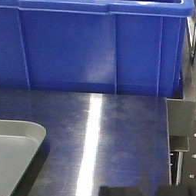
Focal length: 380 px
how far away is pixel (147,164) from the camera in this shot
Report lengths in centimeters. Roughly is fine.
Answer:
about 40 centimeters
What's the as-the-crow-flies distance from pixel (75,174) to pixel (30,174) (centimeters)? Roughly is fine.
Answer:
about 4 centimeters
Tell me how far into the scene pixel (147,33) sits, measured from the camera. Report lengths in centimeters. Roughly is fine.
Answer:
about 54 centimeters
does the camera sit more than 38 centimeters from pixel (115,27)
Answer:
yes
